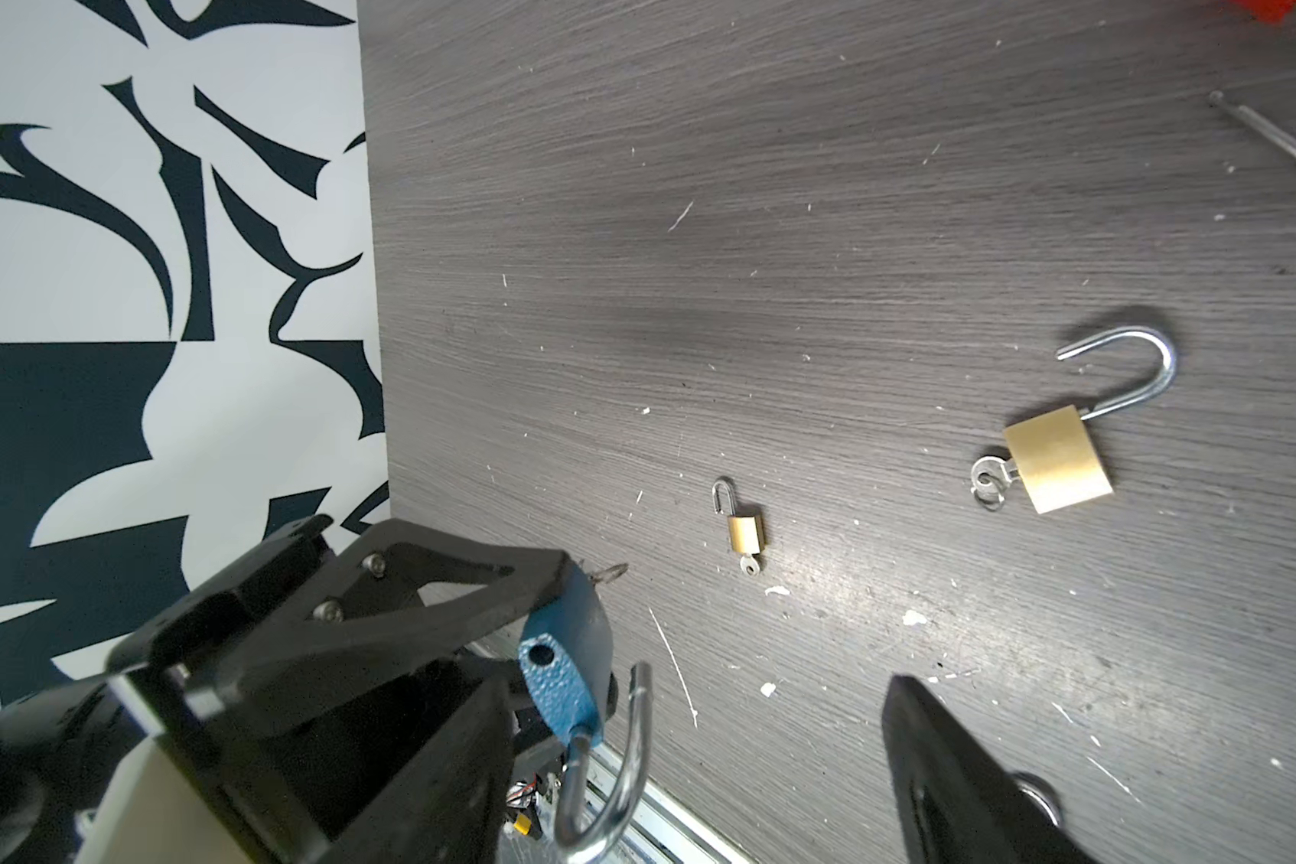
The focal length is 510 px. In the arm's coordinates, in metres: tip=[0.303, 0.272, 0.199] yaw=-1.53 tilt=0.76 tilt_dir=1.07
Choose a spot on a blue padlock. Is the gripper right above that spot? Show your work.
Blue padlock: at (568, 629)
Going straight down, the gripper lands at: (947, 492)
Offset right in the image ≈ -0.056 m
Offset up in the image ≈ -0.011 m
Image right, in the arm's axes = (cos(yaw), sin(yaw)) = (cos(-1.53), sin(-1.53)) = (0.041, -0.999)
Image up, in the arm's axes = (-sin(yaw), cos(yaw)) = (0.999, 0.041)
Move = offset right × image right + offset up × image up = -0.056 × (0.041, -0.999) + (-0.011) × (0.999, 0.041) = (-0.013, 0.055) m
Target = tip + move = (0.303, 0.272) + (-0.013, 0.055) = (0.290, 0.327) m
Length of the move = √((-0.013)² + 0.055²) = 0.057 m
Lined up (within 0.02 m)? 0.057 ≥ 0.02, so no
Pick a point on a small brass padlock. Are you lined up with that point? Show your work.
Small brass padlock: at (747, 530)
Going straight down, the gripper lands at: (947, 492)
Offset right in the image ≈ -0.103 m
Offset up in the image ≈ -0.035 m
Image right, in the arm's axes = (cos(yaw), sin(yaw)) = (cos(-1.53), sin(-1.53)) = (0.041, -0.999)
Image up, in the arm's axes = (-sin(yaw), cos(yaw)) = (0.999, 0.041)
Move = offset right × image right + offset up × image up = -0.103 × (0.041, -0.999) + (-0.035) × (0.999, 0.041) = (-0.039, 0.101) m
Target = tip + move = (0.303, 0.272) + (-0.039, 0.101) = (0.264, 0.373) m
Length of the move = √((-0.039)² + 0.101²) = 0.108 m
Lined up (within 0.02 m)? 0.108 ≥ 0.02, so no
